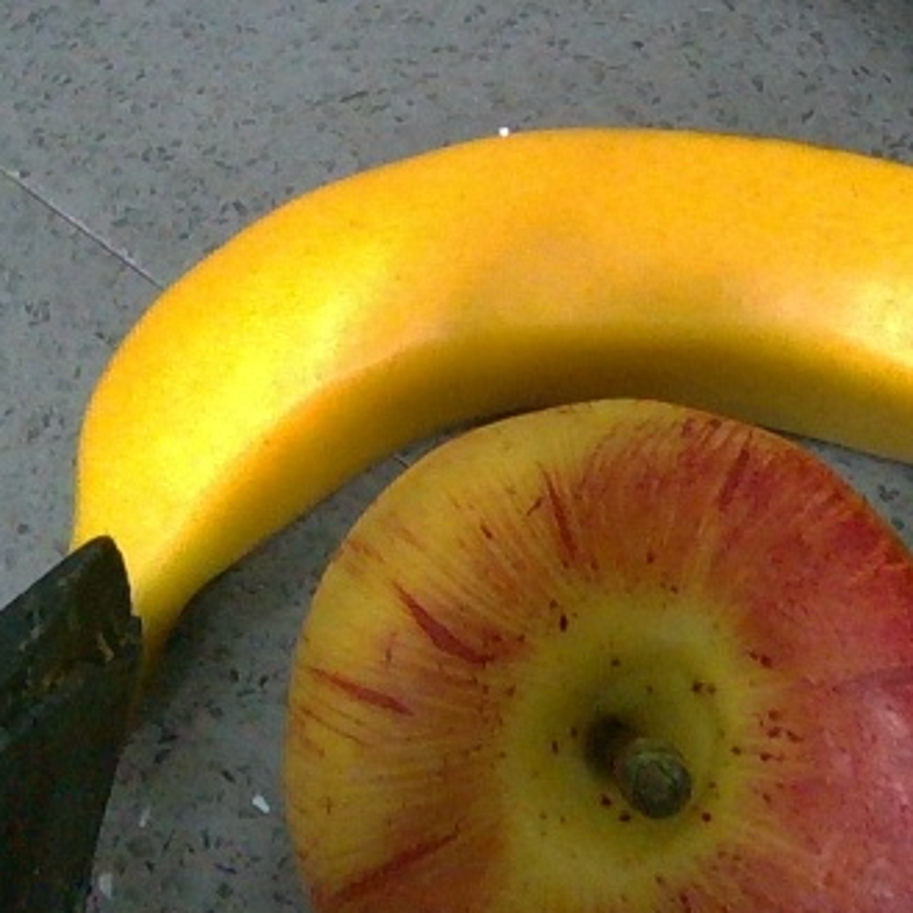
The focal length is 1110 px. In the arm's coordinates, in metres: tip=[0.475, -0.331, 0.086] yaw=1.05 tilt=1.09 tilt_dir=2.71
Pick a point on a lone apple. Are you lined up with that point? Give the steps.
Lone apple: pixel (639, 725)
Going straight down, the gripper lands at: (569, 554)
Error right in the picture ≈ 0.005 m
Error up in the picture ≈ -0.013 m
Picture right, in the arm's axes = (cos(yaw), sin(yaw)) = (cos(1.05), sin(1.05)) = (0.498, 0.867)
Picture up, in the arm's axes = (-sin(yaw), cos(yaw)) = (-0.867, 0.498)
Move = error right * picture right + error up * picture up = 0.005 * (0.498, 0.867) + (-0.013) * (-0.867, 0.498) = (0.014, -0.002) m
Target = tip + move = (0.475, -0.331) + (0.014, -0.002) = (0.489, -0.333) m
Length of the move = sqrt(0.014^2 + (-0.002)^2) = 0.014 m
Lined up (within 0.02 m)? 0.014 < 0.02, so yes
